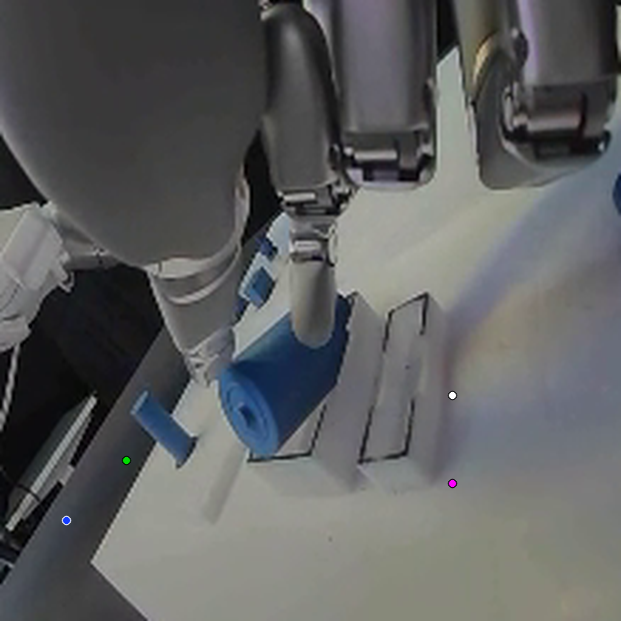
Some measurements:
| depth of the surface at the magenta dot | 10.4 cm |
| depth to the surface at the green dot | 36.0 cm |
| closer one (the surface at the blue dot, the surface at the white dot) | the surface at the white dot |
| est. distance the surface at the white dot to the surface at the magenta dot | 2.5 cm |
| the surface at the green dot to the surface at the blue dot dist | 14.2 cm |
